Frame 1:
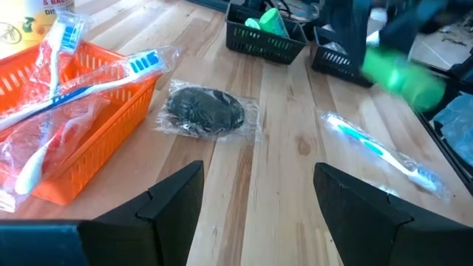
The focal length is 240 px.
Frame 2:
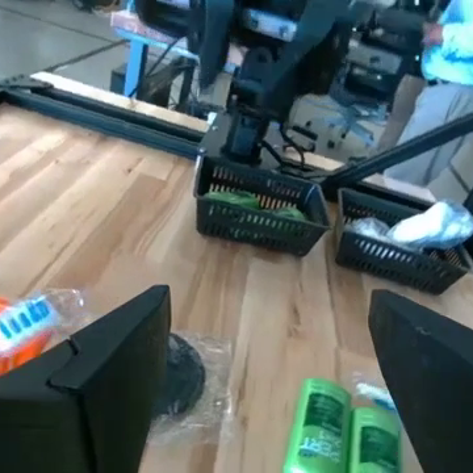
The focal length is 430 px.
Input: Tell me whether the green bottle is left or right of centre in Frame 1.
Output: Right
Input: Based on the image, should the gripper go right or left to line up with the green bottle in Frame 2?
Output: Right
